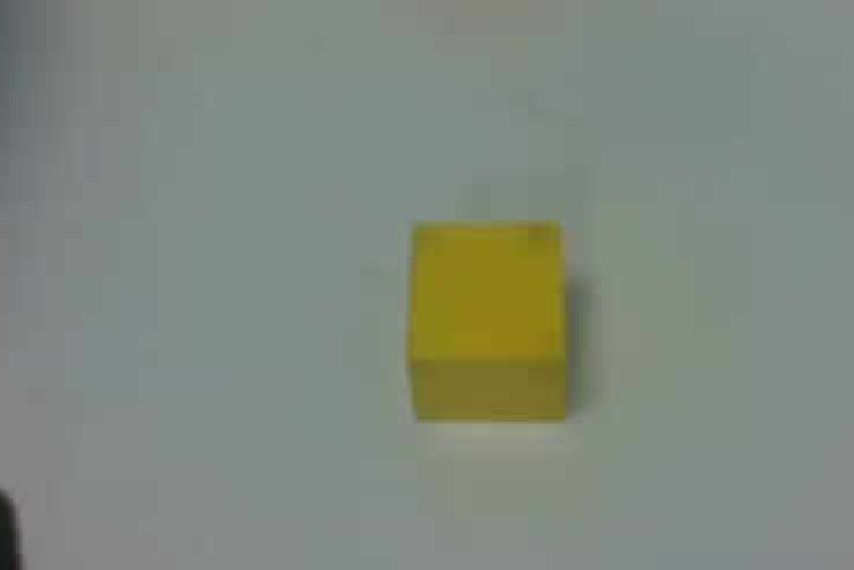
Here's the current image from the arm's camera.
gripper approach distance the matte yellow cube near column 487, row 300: 21.8 centimetres
